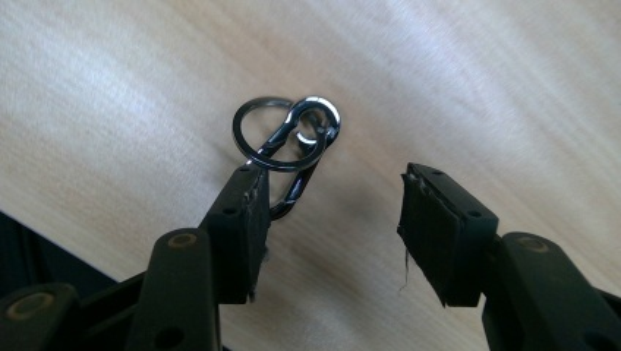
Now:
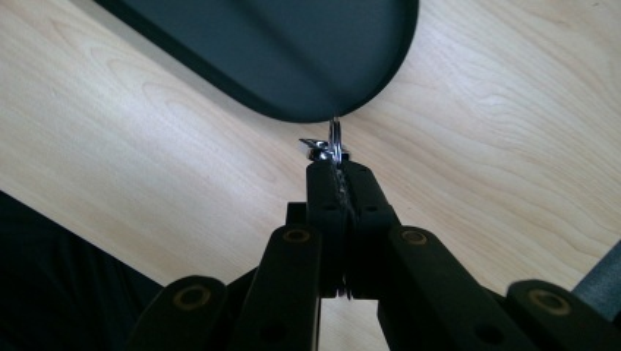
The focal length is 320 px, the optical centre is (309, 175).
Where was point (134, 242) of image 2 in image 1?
[26, 164]
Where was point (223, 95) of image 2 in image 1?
out of view
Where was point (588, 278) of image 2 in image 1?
out of view
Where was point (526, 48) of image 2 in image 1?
out of view
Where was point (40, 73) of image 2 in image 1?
out of view
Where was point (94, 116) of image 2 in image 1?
out of view
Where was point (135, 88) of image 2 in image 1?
out of view
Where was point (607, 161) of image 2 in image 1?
out of view
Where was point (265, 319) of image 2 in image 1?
on the gripper
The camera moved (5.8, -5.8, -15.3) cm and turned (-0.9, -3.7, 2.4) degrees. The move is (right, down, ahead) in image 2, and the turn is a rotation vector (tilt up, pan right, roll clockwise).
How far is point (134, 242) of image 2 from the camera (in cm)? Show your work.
Match in image 1: (26, 164)
Lens distortion: small
Corrected for the turn = (26, 164) rotated by (0.9, 3.7, -2.4) degrees = (60, 171)
Parallax in x = 60 - 134 = -74 px
Pixels from centre = 60 - 309 = -249 px
Depth = (focal length * move right - pixels from centre * move ahead) / parallax = (320 * 5.8 - (-249) * (-15.3)) / (-74) = (1856 - 3809.7) / (-74) = -1953.7 / (-74) = 26.4 cm
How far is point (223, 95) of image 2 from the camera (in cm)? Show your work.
Match in image 1: out of view, so can't triangulate
Depth by eye: about 24.6 cm
